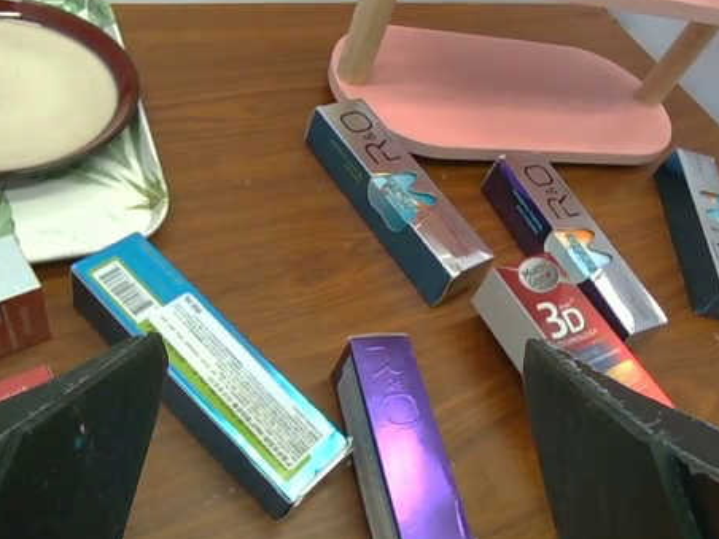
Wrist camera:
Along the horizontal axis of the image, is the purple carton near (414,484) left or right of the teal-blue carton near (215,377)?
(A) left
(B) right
B

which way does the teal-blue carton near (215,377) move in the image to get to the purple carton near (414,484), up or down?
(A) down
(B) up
A

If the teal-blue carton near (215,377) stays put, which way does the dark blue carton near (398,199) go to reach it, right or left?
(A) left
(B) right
A

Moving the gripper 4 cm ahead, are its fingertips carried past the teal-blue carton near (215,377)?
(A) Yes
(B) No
B

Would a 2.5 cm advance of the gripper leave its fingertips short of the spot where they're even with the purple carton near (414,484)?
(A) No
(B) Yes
B

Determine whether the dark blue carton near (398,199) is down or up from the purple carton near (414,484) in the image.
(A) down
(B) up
B

